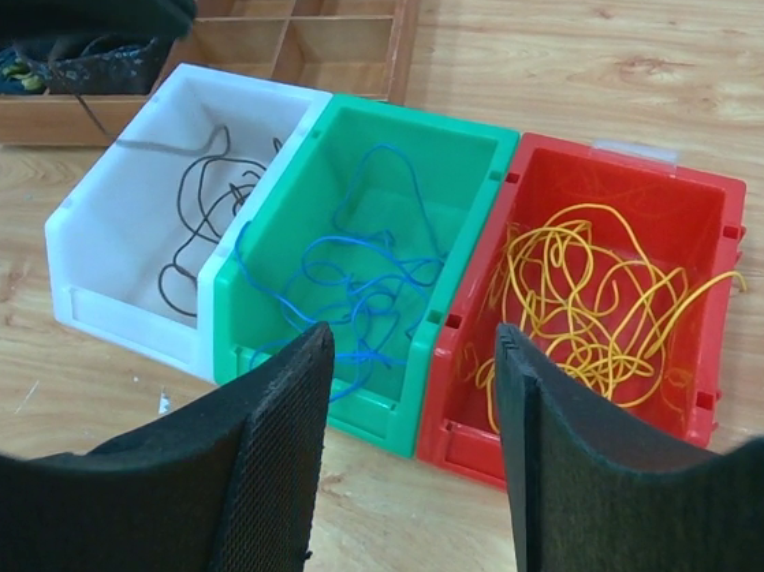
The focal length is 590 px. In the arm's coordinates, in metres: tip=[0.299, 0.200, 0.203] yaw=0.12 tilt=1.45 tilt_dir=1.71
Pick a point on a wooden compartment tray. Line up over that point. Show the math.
Wooden compartment tray: at (309, 0)
Going straight down, the gripper lands at: (469, 500)
Offset right in the picture ~ -0.125 m
Offset up in the picture ~ 0.394 m
Picture right, in the arm's axes = (cos(yaw), sin(yaw)) = (cos(0.12), sin(0.12)) = (0.993, 0.120)
Picture up, in the arm's axes = (-sin(yaw), cos(yaw)) = (-0.120, 0.993)
Move = offset right * picture right + offset up * picture up = -0.125 * (0.993, 0.120) + 0.394 * (-0.120, 0.993) = (-0.171, 0.376) m
Goal = tip + move = (0.299, 0.200) + (-0.171, 0.376) = (0.128, 0.576) m
Length of the move = sqrt((-0.171)**2 + 0.376**2) = 0.413 m
Lined up already (within 0.02 m)? 0.413 >= 0.02, so no
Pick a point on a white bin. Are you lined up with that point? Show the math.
White bin: at (116, 232)
Going straight down, the gripper lands at: (469, 500)
Offset right in the picture ~ -0.219 m
Offset up in the picture ~ 0.154 m
Picture right, in the arm's axes = (cos(yaw), sin(yaw)) = (cos(0.12), sin(0.12)) = (0.993, 0.120)
Picture up, in the arm's axes = (-sin(yaw), cos(yaw)) = (-0.120, 0.993)
Move = offset right * picture right + offset up * picture up = -0.219 * (0.993, 0.120) + 0.154 * (-0.120, 0.993) = (-0.236, 0.127) m
Goal = tip + move = (0.299, 0.200) + (-0.236, 0.127) = (0.063, 0.327) m
Length of the move = sqrt((-0.236)**2 + 0.127**2) = 0.268 m
Lined up (within 0.02 m)? 0.268 >= 0.02, so no
